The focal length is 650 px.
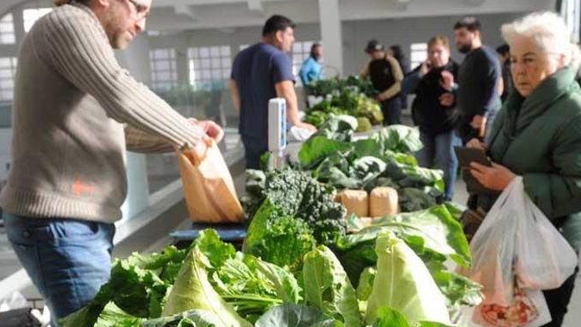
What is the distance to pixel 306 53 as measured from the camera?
24.0 m

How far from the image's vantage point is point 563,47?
229 centimetres

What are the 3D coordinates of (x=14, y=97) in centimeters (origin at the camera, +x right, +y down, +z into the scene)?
(-83, -20, 194)

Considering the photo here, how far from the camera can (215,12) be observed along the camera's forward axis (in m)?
15.1

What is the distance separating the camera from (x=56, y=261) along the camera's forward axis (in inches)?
76.7

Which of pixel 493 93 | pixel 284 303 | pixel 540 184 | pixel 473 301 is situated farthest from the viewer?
pixel 493 93

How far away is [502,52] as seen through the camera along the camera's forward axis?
8.07m

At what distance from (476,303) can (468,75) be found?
3.69 m

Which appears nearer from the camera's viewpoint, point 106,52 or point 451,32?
point 106,52

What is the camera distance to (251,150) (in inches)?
187

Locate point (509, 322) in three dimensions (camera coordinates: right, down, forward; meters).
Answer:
(0.78, 0.56, 2.28)

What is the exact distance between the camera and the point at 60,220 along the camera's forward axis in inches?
76.2

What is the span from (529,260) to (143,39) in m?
14.4

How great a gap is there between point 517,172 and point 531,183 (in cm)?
12

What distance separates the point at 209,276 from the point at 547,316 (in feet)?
4.89

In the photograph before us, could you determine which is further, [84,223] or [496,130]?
[496,130]

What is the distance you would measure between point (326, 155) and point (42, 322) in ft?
4.68

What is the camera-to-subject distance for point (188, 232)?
7.41 feet

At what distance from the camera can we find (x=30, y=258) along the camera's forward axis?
77.7 inches

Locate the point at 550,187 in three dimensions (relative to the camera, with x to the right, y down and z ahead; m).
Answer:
(0.88, 0.08, 2.18)

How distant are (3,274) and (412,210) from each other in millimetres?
2748

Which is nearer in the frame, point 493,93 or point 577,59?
point 577,59

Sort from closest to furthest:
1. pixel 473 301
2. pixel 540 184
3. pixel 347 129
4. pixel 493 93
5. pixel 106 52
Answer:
pixel 473 301 < pixel 106 52 < pixel 540 184 < pixel 347 129 < pixel 493 93
